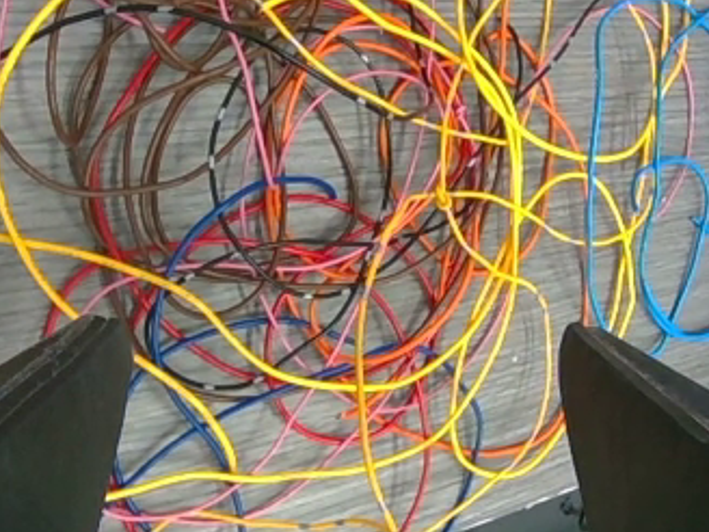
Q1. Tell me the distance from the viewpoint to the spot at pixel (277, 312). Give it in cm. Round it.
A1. Roughly 24 cm.

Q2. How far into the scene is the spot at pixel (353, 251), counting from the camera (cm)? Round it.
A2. Estimated at 24 cm.

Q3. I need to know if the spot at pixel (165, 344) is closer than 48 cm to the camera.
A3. Yep.

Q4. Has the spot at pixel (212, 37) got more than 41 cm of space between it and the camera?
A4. Nope.

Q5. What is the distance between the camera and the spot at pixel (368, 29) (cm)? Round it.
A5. Its depth is about 25 cm.

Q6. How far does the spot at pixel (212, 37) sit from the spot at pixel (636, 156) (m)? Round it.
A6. About 0.17 m.

